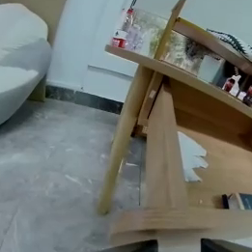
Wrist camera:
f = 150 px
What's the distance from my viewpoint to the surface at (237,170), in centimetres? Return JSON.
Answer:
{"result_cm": 24.2}
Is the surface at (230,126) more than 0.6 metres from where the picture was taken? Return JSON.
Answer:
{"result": false}
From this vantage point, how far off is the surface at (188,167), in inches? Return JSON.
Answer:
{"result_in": 8.4}
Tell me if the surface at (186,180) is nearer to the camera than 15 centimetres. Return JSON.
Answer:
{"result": false}
